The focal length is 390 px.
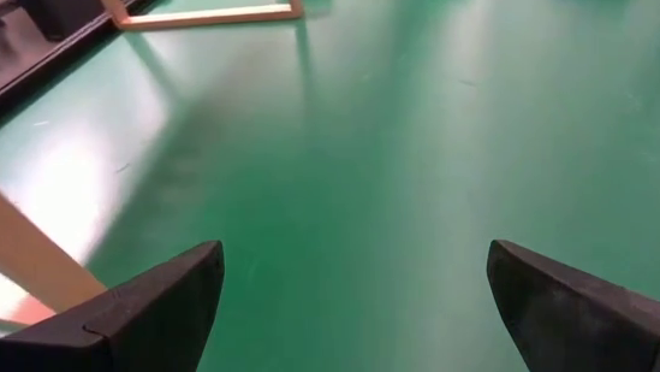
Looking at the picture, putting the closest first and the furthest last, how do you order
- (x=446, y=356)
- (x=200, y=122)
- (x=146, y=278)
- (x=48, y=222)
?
(x=146, y=278) → (x=446, y=356) → (x=48, y=222) → (x=200, y=122)

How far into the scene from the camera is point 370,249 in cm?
21.7

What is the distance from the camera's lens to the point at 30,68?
44.8cm

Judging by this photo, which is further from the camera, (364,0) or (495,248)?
(364,0)

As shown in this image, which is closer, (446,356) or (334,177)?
(446,356)

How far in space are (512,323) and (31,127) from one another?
1.479 ft

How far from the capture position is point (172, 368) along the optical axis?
76mm

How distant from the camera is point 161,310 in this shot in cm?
7.1

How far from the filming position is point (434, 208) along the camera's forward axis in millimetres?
230

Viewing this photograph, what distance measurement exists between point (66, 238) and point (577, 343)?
0.293 meters

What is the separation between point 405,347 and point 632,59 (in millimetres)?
291

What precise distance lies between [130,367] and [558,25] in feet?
1.364

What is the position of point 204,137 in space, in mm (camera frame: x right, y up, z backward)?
(-102, 39, -317)

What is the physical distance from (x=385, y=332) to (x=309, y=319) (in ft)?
0.124

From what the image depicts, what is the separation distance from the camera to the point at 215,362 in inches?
7.24

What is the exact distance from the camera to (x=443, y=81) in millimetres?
321

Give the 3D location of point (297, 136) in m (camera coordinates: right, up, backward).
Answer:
(-0.025, 0.038, -0.299)

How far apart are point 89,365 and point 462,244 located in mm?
190

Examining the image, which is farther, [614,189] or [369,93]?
[369,93]

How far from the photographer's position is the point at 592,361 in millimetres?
70

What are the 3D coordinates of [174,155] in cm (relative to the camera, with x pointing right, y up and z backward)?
(-12.3, 2.4, -30.6)

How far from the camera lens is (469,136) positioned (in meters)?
0.269

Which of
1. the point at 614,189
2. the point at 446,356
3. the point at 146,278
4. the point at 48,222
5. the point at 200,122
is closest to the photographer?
the point at 146,278
